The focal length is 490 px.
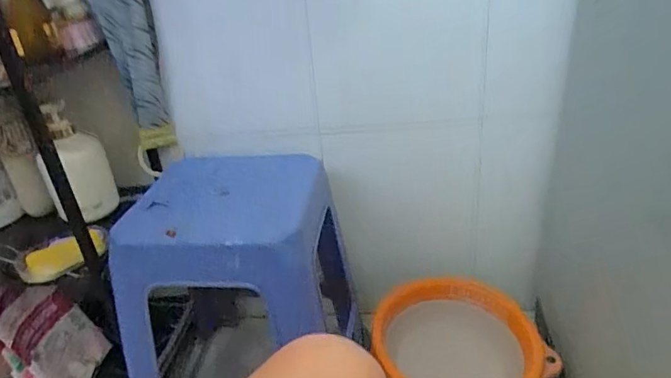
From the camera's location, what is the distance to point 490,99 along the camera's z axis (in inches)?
30.13

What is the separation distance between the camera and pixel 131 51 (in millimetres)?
714

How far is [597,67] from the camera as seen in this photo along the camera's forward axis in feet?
1.960

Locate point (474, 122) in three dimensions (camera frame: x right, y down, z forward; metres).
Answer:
(0.234, -0.111, 0.824)

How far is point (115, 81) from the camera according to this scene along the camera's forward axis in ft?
2.440

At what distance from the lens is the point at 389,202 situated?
1025 mm

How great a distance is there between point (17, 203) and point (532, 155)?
2.824 ft

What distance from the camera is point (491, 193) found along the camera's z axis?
93.0 cm

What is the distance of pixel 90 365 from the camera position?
874 millimetres

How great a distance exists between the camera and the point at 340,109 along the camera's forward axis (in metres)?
0.973

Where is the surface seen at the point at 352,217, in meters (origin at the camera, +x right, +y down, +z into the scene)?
(0.038, 0.062, 1.091)

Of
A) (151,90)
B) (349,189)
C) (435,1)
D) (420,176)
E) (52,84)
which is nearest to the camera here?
(435,1)

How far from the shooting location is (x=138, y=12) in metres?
0.676

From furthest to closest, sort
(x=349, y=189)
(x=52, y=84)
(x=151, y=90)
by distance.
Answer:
(x=349, y=189), (x=151, y=90), (x=52, y=84)

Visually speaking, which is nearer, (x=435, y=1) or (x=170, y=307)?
(x=435, y=1)

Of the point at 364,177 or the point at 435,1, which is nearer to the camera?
the point at 435,1

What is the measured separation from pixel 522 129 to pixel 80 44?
0.690 metres

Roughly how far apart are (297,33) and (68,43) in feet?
1.058

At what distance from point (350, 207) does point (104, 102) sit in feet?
1.773

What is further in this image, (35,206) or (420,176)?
(420,176)

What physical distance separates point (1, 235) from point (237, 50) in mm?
489

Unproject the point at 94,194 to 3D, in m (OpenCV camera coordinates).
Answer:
(-0.380, 0.008, 0.775)

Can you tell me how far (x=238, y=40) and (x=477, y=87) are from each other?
0.396 meters
